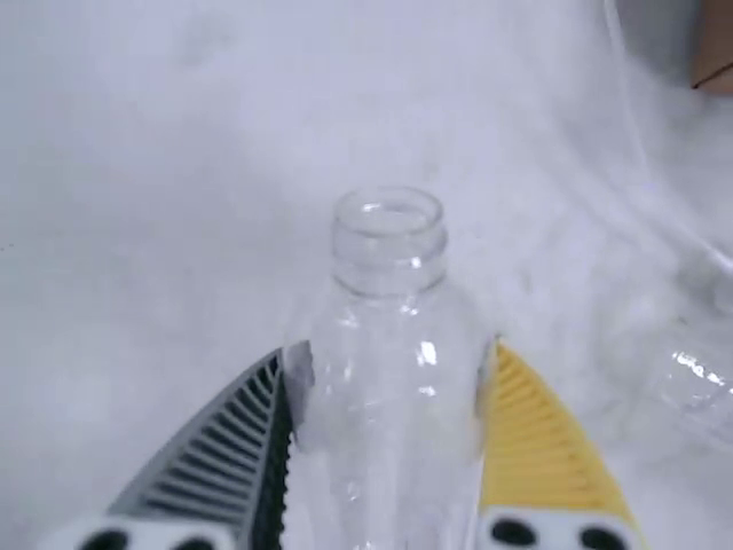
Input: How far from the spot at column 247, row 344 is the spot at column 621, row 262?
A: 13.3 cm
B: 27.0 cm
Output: A
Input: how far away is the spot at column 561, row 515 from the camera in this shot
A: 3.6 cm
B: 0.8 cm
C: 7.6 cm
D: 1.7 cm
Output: C
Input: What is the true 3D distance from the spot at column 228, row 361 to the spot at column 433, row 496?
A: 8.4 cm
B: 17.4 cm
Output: A
